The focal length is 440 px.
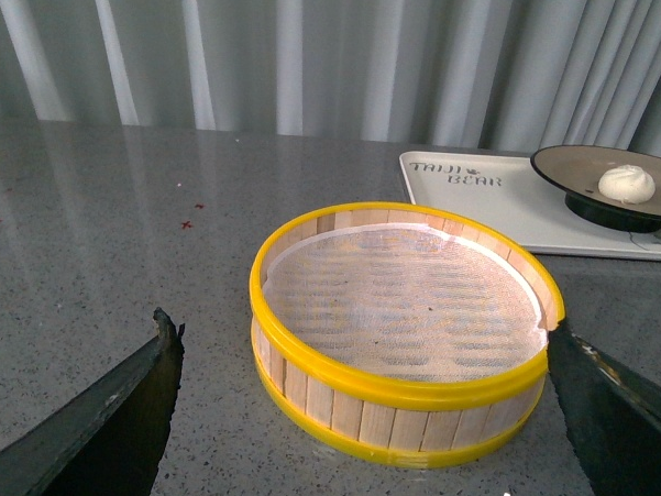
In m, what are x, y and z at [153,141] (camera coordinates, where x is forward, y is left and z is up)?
(0.709, 0.289, 0.174)

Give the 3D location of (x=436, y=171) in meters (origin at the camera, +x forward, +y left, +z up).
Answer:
(0.667, -0.159, 0.116)

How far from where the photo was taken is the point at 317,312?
33.4cm

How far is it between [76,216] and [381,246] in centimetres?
34.7

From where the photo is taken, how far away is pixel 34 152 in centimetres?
64.8

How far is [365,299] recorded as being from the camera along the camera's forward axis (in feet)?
1.16

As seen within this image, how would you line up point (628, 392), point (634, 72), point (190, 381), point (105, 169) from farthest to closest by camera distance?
point (634, 72)
point (105, 169)
point (190, 381)
point (628, 392)

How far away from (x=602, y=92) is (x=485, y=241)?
1.626 ft

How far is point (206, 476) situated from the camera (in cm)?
24.6

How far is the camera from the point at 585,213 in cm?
55.2

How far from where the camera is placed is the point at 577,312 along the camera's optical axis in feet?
1.30

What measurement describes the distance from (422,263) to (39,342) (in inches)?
12.48

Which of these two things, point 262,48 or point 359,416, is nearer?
point 359,416

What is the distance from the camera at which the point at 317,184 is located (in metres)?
0.60

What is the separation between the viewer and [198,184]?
0.58 m

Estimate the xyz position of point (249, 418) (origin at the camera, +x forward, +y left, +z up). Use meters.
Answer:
(0.281, 0.053, -0.110)

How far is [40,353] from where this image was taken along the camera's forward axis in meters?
0.32

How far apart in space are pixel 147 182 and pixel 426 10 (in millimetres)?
478

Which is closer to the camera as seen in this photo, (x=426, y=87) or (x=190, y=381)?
(x=190, y=381)

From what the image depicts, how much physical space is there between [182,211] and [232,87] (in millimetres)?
322

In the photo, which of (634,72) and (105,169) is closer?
(105,169)

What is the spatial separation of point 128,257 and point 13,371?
0.488ft

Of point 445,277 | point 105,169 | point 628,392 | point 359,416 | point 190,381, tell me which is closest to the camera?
point 628,392
